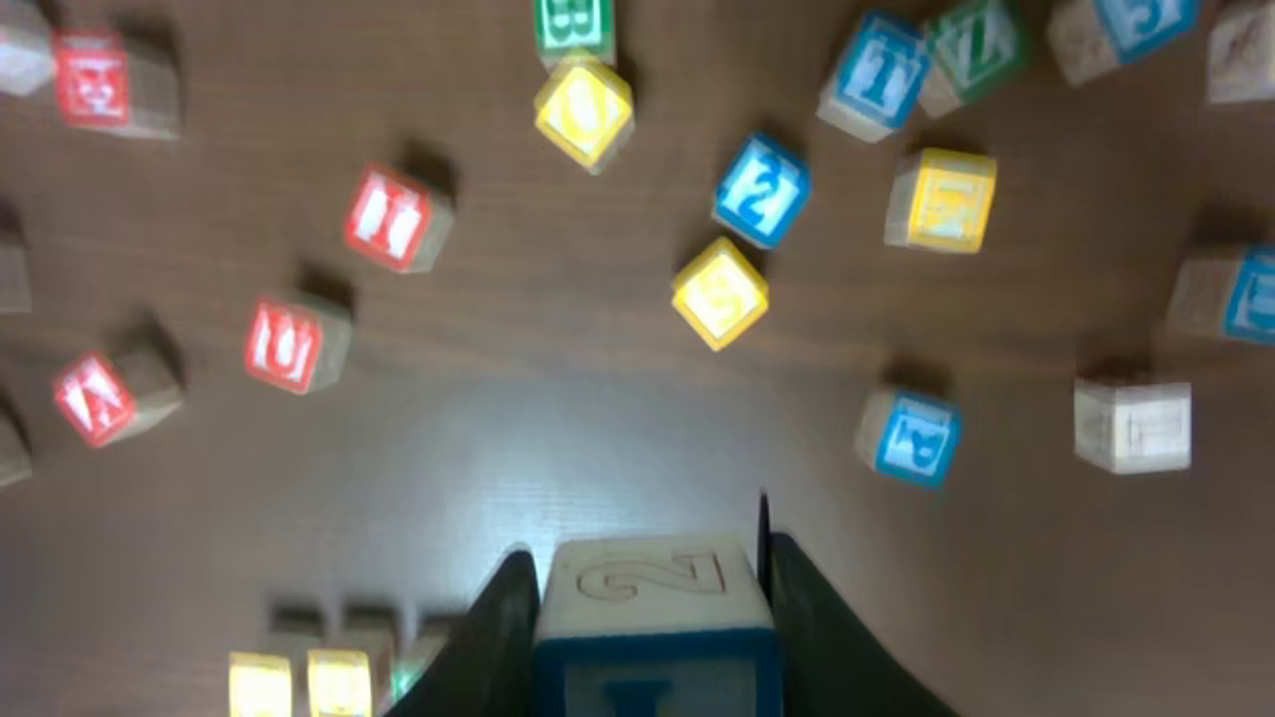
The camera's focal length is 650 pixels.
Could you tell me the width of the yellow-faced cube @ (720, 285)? 3.4 cm.
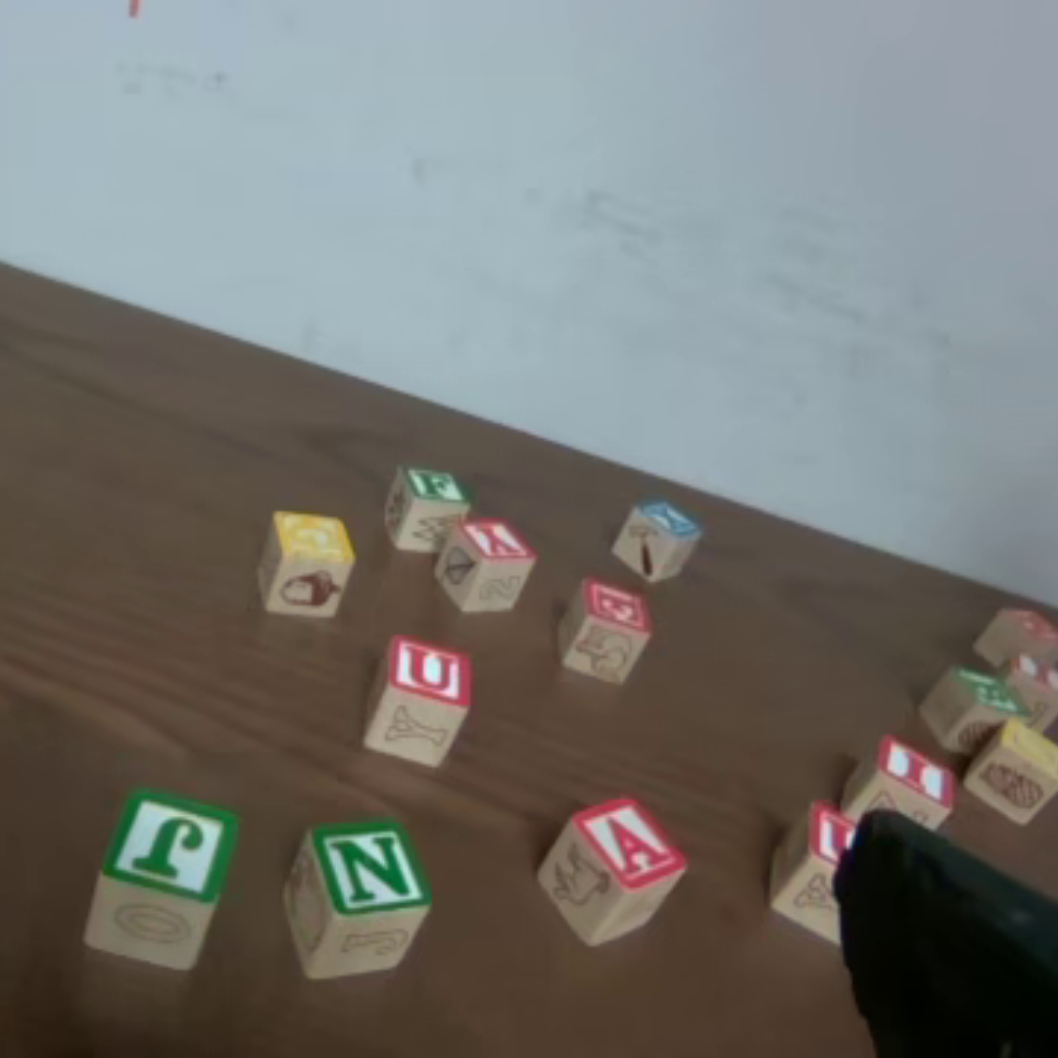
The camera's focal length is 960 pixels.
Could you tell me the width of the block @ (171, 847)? 3.0 cm.
